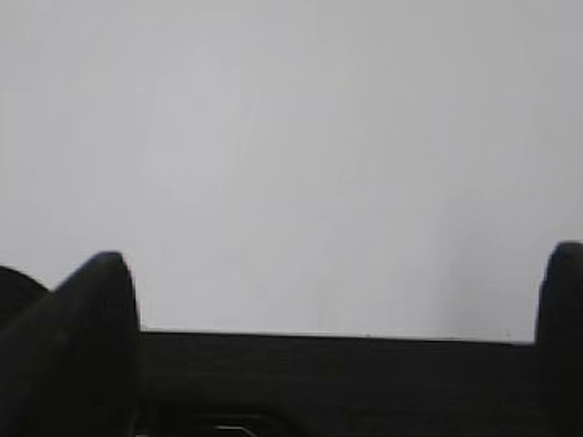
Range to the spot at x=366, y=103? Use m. I'd say 0.320 m.
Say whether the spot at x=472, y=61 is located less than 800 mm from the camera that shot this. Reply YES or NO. YES
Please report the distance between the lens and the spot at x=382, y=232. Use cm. It's roughly 31.1 cm from the lens.
